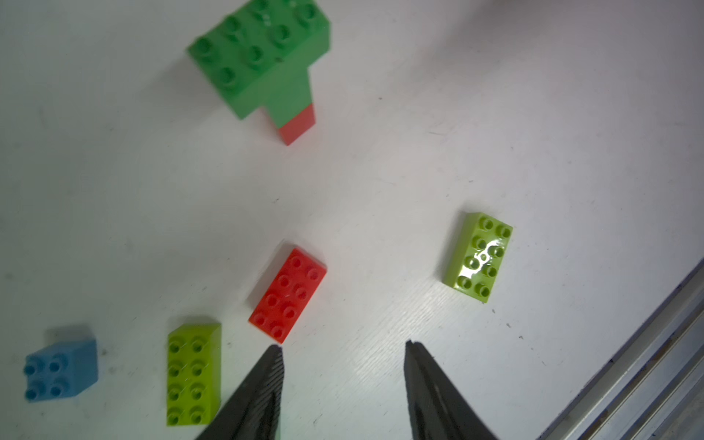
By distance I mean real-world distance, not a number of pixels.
Point column 484, row 209 lies at a distance from point column 112, row 147 of about 323 millimeters.
From where the picture was taken, point column 112, row 147 is about 203 millimeters away.
Looking at point column 57, row 185 and point column 233, row 36, the camera sits closer to point column 233, row 36.
